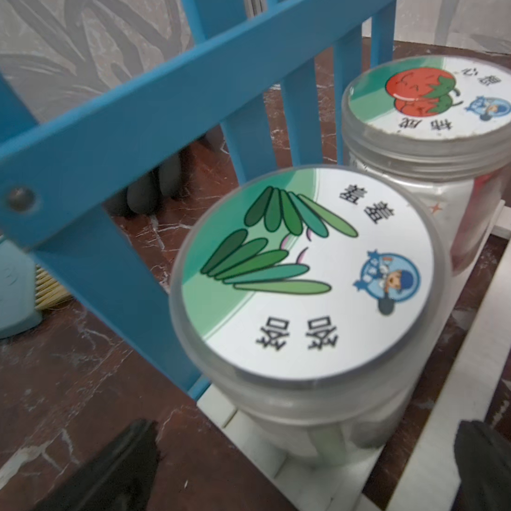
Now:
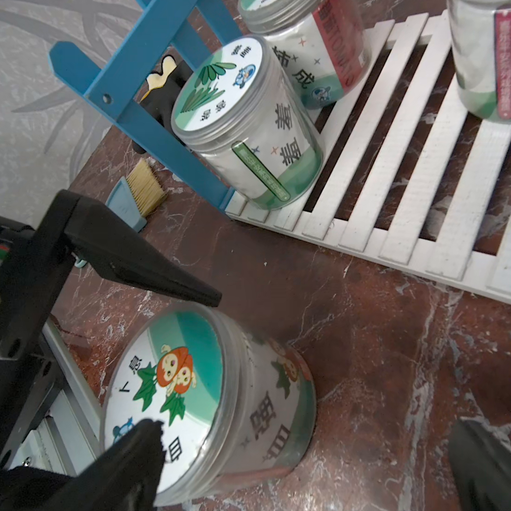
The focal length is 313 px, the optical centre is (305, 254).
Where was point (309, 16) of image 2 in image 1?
[468, 182]
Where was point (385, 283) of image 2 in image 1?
out of view
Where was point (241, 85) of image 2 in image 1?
[381, 301]
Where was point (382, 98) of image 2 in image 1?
[507, 321]
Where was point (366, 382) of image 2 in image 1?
out of view
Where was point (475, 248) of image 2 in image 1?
out of view
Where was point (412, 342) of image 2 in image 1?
out of view
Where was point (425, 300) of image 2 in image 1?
out of view
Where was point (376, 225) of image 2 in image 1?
out of view
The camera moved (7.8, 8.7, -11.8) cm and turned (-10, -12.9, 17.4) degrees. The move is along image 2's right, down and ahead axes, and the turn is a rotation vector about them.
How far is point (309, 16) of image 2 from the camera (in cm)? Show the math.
Match in image 1: (468, 182)
Lens distortion: small, but non-square pixels can throw off triangulation
Depth by eye ≈ 22.3 cm
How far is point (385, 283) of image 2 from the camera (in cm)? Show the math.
Match in image 1: out of view, so can't triangulate
Depth by eye ≈ 20.9 cm
